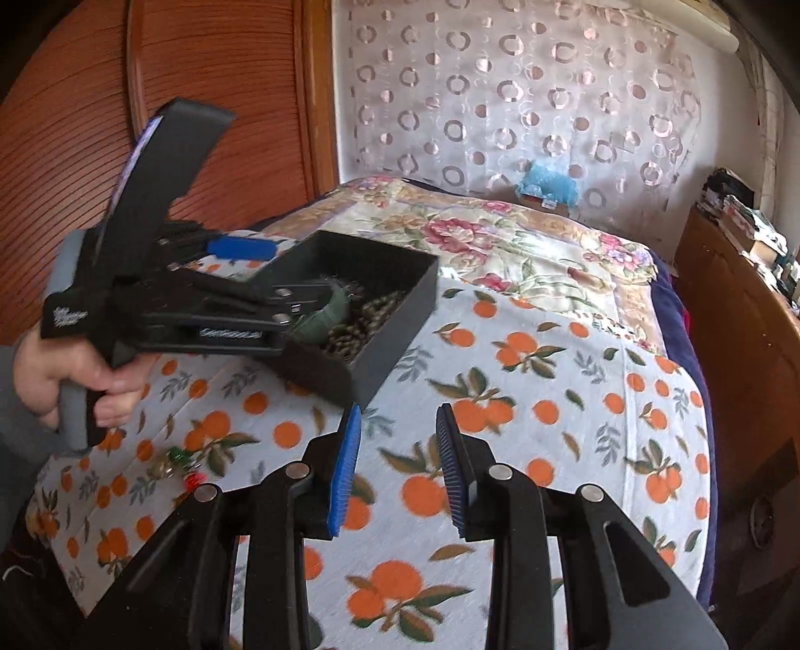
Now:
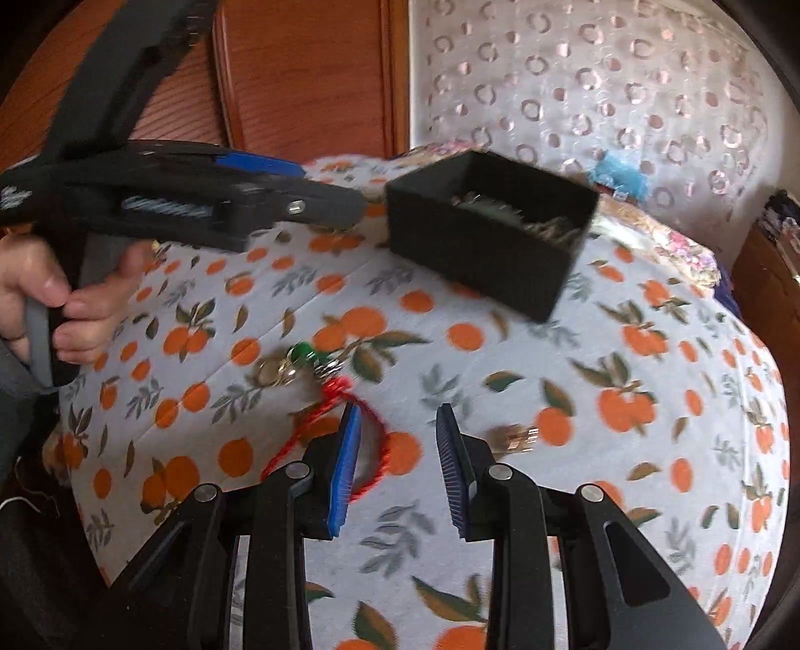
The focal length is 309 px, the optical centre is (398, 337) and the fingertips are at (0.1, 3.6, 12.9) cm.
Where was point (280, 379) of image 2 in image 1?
[164, 474]
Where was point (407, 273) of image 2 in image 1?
[253, 375]
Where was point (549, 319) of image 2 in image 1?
[367, 408]
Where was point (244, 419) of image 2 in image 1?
[147, 502]
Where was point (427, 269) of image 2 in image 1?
[270, 370]
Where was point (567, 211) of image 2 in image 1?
[406, 281]
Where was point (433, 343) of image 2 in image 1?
[261, 442]
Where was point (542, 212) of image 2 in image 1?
[382, 288]
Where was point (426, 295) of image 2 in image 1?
[263, 397]
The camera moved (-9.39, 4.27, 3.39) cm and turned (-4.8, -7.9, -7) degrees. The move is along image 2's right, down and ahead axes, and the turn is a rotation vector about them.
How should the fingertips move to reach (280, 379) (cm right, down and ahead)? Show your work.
In image 1: (164, 474)
Lens distortion: too large to triangulate
Estimated depth ≈ 15.7 cm
Right of the camera ≈ -6.4 cm
Down from the camera ≈ 2.3 cm
Offset = (right, down, depth) - fingertips = (-6.4, 2.3, 15.7) - (0.1, 3.6, 12.9) = (-6.5, -1.3, 2.8) cm
Between the fingers? no
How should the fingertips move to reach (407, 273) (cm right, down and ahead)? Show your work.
In image 1: (253, 375)
Lens distortion: too large to triangulate
Estimated depth ≈ 21.3 cm
Right of the camera = (x - centre x) · depth / focal length = (407 - 398) · 21.3 / 309 = 0.6 cm
Down from the camera = (y - centre y) · depth / focal length = (273 - 337) · 21.3 / 309 = -4.4 cm
Offset = (right, down, depth) - fingertips = (0.6, -4.4, 21.3) - (0.1, 3.6, 12.9) = (0.5, -8.0, 8.4) cm
Between the fingers? no
